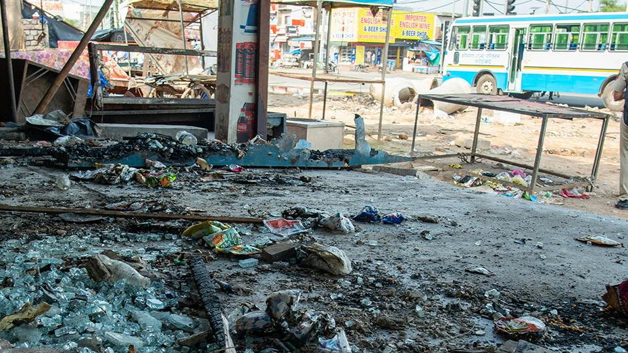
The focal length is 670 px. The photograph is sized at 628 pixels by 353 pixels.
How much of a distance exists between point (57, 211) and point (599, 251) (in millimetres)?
3504

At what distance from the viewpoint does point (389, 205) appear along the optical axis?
534 centimetres

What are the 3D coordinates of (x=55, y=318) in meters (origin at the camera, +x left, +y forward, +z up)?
(1.05, 2.59, -0.57)

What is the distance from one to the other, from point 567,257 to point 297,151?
3.74 metres

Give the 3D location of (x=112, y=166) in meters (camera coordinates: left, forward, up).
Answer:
(1.88, 6.14, 0.09)

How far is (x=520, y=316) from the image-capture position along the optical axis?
10.1 feet

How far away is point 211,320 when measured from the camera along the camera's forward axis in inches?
104

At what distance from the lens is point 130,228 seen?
4127 millimetres

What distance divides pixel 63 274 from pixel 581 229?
11.4 ft

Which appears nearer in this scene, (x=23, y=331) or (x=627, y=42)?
(x=23, y=331)

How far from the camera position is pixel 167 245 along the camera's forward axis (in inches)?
150

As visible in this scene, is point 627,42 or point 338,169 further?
point 627,42

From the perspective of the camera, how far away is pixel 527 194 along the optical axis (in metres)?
8.60

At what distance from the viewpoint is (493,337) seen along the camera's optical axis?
2789mm

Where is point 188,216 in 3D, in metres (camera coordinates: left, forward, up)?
(0.84, 4.37, -0.27)

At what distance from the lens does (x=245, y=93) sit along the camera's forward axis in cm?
867

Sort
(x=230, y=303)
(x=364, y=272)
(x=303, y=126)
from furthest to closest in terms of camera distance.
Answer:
(x=303, y=126) > (x=364, y=272) > (x=230, y=303)

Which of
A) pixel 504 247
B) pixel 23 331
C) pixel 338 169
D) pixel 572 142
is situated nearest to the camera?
pixel 23 331

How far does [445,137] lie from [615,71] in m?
8.20

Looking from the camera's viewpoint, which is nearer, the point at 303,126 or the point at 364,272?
the point at 364,272

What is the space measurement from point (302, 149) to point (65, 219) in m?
3.59

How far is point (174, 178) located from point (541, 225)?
3.09 m

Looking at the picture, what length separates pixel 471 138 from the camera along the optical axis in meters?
15.3
